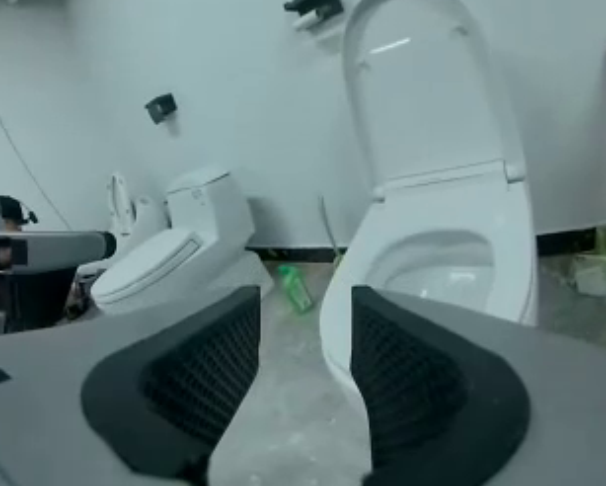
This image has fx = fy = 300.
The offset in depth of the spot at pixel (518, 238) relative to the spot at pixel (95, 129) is -1.621 m.
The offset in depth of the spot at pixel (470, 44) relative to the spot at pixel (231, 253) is -0.783 m.
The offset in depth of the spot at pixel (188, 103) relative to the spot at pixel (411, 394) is 1.330 m.
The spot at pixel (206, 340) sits 0.092 m from the camera.
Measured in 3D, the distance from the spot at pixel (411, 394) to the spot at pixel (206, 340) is 0.062 m.
